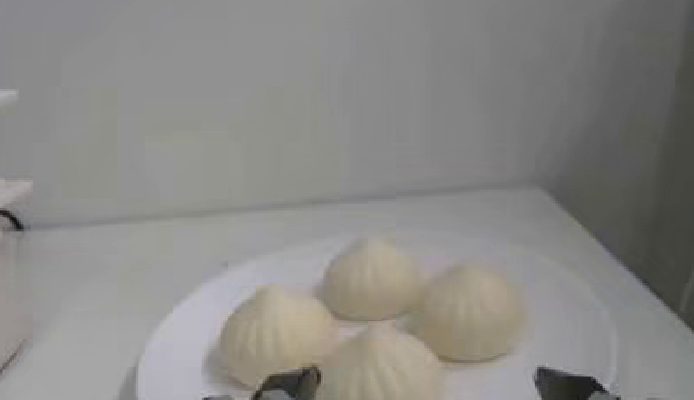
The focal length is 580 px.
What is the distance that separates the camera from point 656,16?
65.0cm

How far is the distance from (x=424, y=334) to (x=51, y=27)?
19.95 inches

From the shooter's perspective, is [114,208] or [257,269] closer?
[257,269]

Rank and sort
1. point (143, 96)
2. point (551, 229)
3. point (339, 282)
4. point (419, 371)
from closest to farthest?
1. point (419, 371)
2. point (339, 282)
3. point (551, 229)
4. point (143, 96)

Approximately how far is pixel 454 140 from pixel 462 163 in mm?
30

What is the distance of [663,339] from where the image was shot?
378 millimetres

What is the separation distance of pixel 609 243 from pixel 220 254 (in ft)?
1.660

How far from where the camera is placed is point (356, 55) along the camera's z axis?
64.4 centimetres

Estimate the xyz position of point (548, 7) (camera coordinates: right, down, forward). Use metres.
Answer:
(0.223, -0.212, 0.639)

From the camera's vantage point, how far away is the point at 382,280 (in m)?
0.426

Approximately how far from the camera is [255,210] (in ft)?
2.263

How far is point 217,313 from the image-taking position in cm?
43.0

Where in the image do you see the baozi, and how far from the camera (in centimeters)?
(381, 379), 30.4 centimeters

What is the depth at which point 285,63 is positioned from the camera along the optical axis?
25.34 inches

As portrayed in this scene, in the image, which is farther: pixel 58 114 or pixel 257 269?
pixel 58 114

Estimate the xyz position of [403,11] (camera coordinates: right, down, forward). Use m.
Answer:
(0.062, -0.200, 0.632)

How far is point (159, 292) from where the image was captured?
51.5 cm

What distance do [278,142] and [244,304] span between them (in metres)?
0.321
